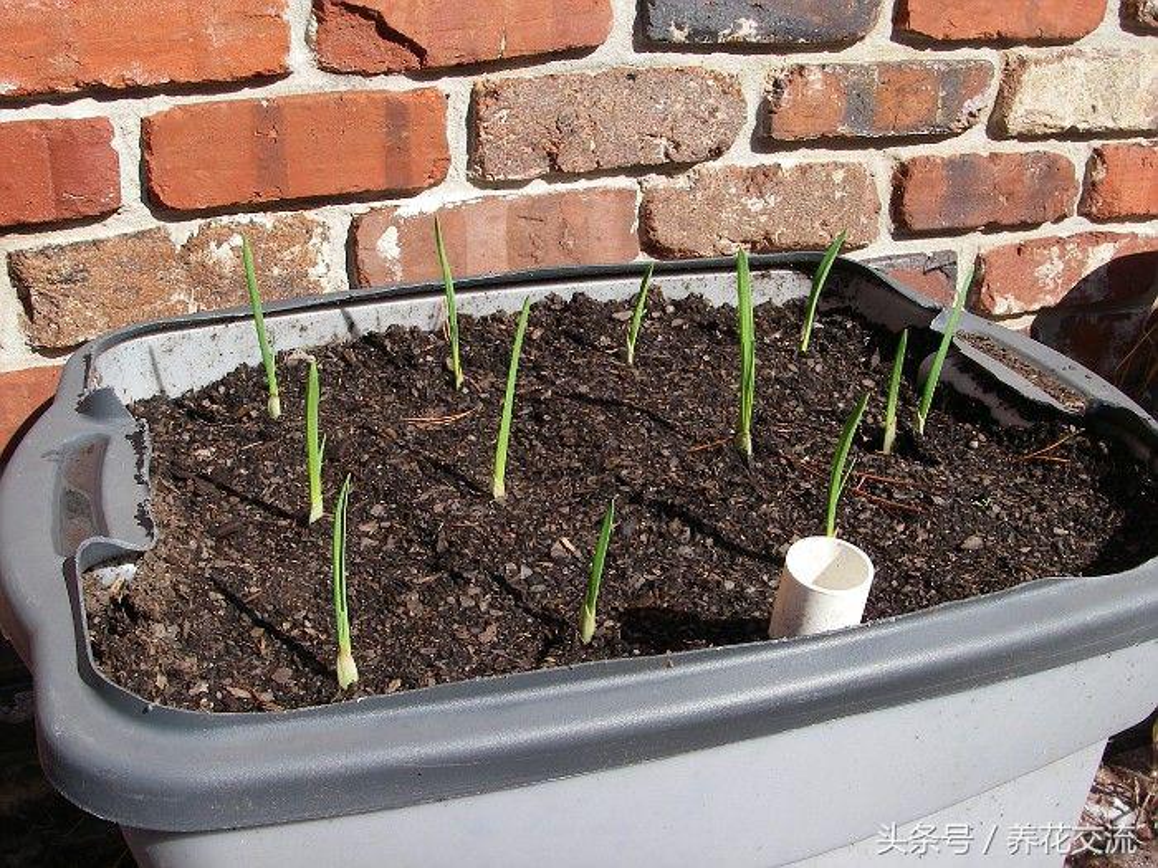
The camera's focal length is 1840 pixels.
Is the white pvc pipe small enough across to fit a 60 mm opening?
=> yes
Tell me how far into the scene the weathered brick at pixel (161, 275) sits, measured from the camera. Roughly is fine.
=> ~1244 mm
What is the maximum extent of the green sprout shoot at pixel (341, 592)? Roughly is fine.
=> ~103 mm
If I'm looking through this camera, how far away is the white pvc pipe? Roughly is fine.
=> ~892 mm
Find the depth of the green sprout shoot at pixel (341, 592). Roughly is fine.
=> ~870 mm
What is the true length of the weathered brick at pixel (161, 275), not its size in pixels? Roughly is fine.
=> ~204 mm
